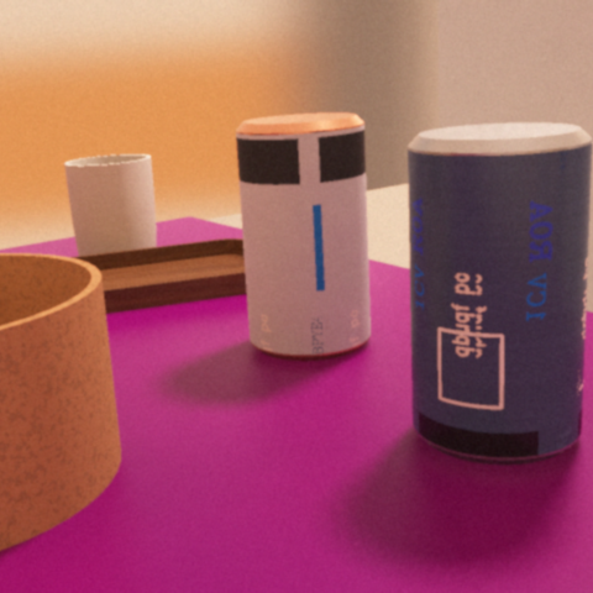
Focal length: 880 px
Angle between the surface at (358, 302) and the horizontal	90°
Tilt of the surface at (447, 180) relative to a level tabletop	90°
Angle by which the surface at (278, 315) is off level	90°
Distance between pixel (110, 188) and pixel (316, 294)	0.28 m
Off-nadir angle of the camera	74°
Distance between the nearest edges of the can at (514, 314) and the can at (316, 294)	0.08 m
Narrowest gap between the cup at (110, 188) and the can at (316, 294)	0.21 m
